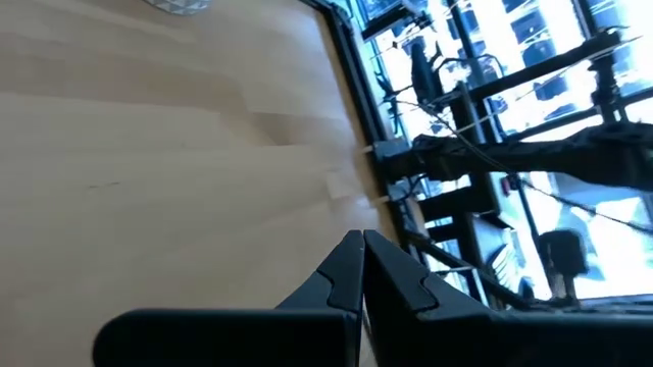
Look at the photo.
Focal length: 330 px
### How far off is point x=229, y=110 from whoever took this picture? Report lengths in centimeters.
40.0 cm

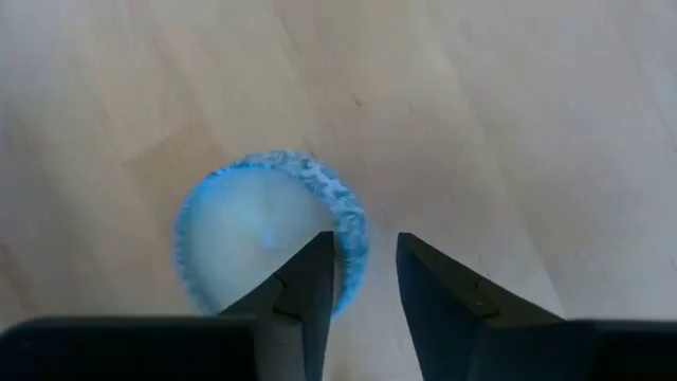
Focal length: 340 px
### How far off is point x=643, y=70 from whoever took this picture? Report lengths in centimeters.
10.3 cm

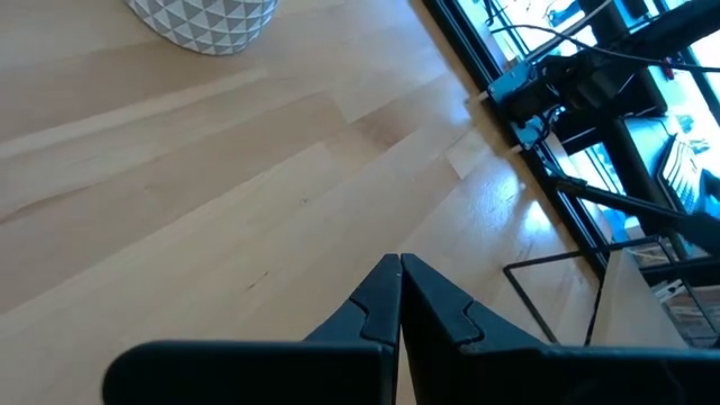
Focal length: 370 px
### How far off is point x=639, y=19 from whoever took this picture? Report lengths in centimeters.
79.9 cm

